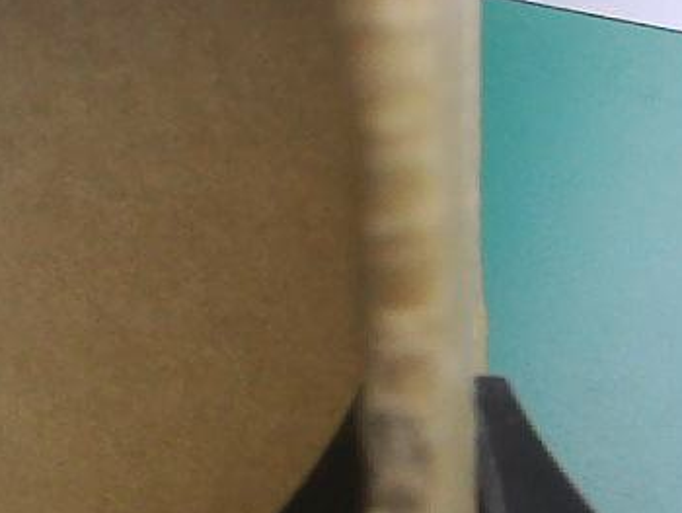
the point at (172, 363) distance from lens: 0.178m
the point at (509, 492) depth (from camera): 0.091m
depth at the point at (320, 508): 0.089m
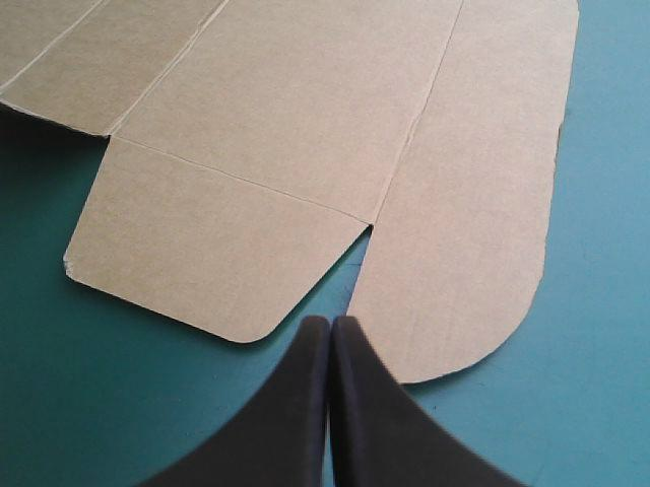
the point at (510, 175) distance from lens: 0.329m
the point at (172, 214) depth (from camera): 0.299m
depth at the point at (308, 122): 0.346m
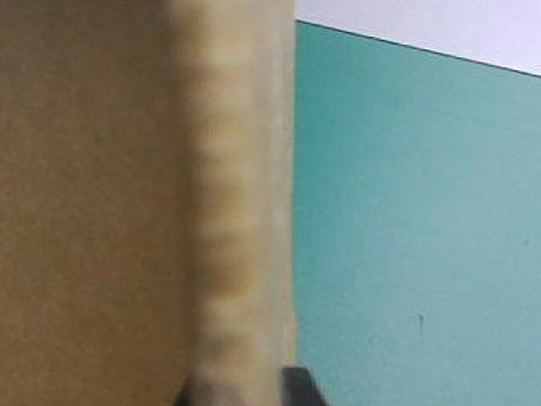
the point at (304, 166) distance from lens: 0.569m
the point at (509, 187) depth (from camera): 0.543m
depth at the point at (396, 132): 0.577m
